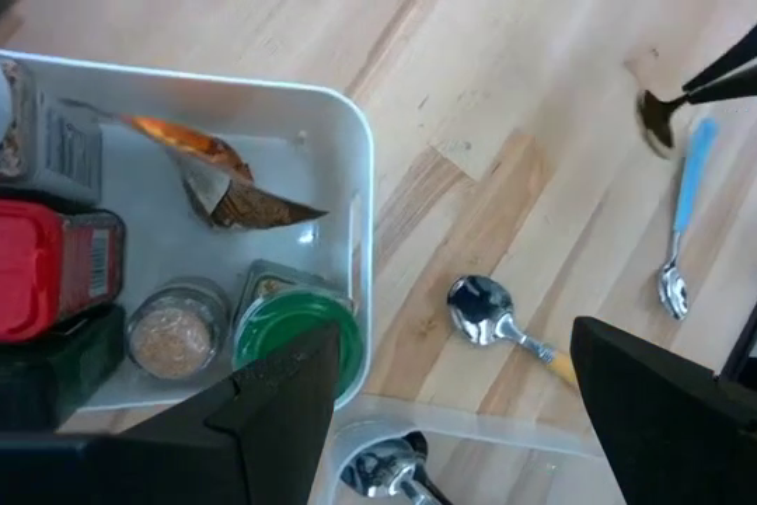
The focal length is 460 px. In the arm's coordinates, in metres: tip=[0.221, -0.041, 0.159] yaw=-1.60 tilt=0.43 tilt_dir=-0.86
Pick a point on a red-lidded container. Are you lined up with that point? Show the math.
Red-lidded container: pixel (42, 254)
Where the gripper would land: (371, 288)
Error right in the picture ≈ -0.117 m
Error up in the picture ≈ 0.017 m
Picture right, in the arm's axes = (cos(yaw), sin(yaw)) = (cos(-1.60), sin(-1.60)) = (-0.029, -1.000)
Picture up, in the arm's axes = (-sin(yaw), cos(yaw)) = (1.000, -0.029)
Move = error right × picture right + error up × picture up = -0.117 × (-0.029, -1.000) + 0.017 × (1.000, -0.029) = (0.020, 0.117) m
Goal = tip + move = (0.221, -0.041) + (0.020, 0.117) = (0.241, 0.076) m
Distance to move = √(0.020² + 0.117²) = 0.119 m
Lined up (within 0.02 m)? 0.119 ≥ 0.02, so no
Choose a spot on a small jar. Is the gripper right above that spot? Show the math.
Small jar: pixel (177, 331)
Where the gripper would land: (371, 288)
Error right in the picture ≈ -0.079 m
Error up in the picture ≈ -0.018 m
Picture right, in the arm's axes = (cos(yaw), sin(yaw)) = (cos(-1.60), sin(-1.60)) = (-0.029, -1.000)
Picture up, in the arm's axes = (-sin(yaw), cos(yaw)) = (1.000, -0.029)
Move = error right × picture right + error up × picture up = -0.079 × (-0.029, -1.000) + (-0.018) × (1.000, -0.029) = (-0.016, 0.080) m
Goal = tip + move = (0.221, -0.041) + (-0.016, 0.080) = (0.205, 0.039) m
Distance to move = √((-0.016)² + 0.080²) = 0.082 m
Lined up (within 0.02 m)? 0.082 ≥ 0.02, so no
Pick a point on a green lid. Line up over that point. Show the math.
Green lid: pixel (292, 313)
Where the gripper would land: (371, 288)
Error right in the picture ≈ -0.035 m
Error up in the picture ≈ -0.004 m
Picture right, in the arm's axes = (cos(yaw), sin(yaw)) = (cos(-1.60), sin(-1.60)) = (-0.029, -1.000)
Picture up, in the arm's axes = (-sin(yaw), cos(yaw)) = (1.000, -0.029)
Move = error right × picture right + error up × picture up = -0.035 × (-0.029, -1.000) + (-0.004) × (1.000, -0.029) = (-0.003, 0.035) m
Goal = tip + move = (0.221, -0.041) + (-0.003, 0.035) = (0.218, -0.006) m
Distance to move = √((-0.003)² + 0.035²) = 0.035 m
Lined up to begin with (within 0.02 m)? 0.035 ≥ 0.02, so no
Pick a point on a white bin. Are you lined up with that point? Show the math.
White bin: pixel (292, 125)
Where the gripper would land: (371, 288)
Error right in the picture ≈ -0.028 m
Error up in the picture ≈ 0.079 m
Picture right, in the arm's axes = (cos(yaw), sin(yaw)) = (cos(-1.60), sin(-1.60)) = (-0.029, -1.000)
Picture up, in the arm's axes = (-sin(yaw), cos(yaw)) = (1.000, -0.029)
Move = error right × picture right + error up × picture up = -0.028 × (-0.029, -1.000) + 0.079 × (1.000, -0.029) = (0.080, 0.026) m
Goal = tip + move = (0.221, -0.041) + (0.080, 0.026) = (0.301, -0.015) m
Distance to move = √(0.080² + 0.026²) = 0.084 m
Lined up (within 0.02 m)? 0.084 ≥ 0.02, so no
